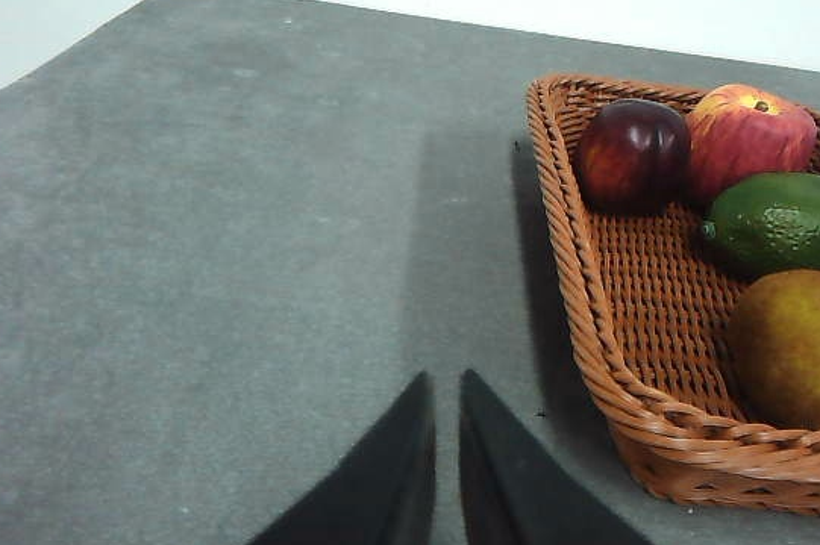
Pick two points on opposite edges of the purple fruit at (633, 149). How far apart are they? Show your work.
Actual size ~ 6.3 cm
Opposite edges: (633, 99), (633, 212)
Apparent size = 212 - 99 = 113 px
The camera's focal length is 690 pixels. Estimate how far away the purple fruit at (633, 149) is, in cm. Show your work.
Distance = focal length * actual size / apparent size = 690 * 6.3 / 113 = 38.5 cm
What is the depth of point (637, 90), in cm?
42.8
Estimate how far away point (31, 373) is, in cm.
25.5
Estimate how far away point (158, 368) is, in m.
0.265
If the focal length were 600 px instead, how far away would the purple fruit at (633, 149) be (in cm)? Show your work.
Distance = focal length * actual size / apparent size = 600 * 6.3 / 113 = 33.5 cm
